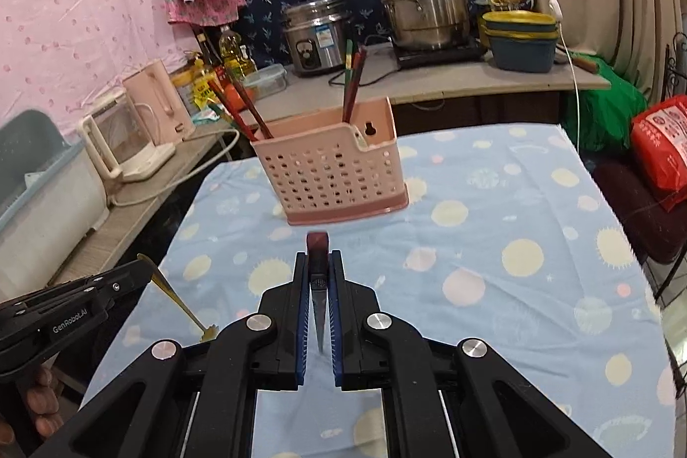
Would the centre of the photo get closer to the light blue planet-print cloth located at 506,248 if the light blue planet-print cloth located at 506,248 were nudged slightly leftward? yes
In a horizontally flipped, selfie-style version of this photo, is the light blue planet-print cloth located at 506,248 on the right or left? left
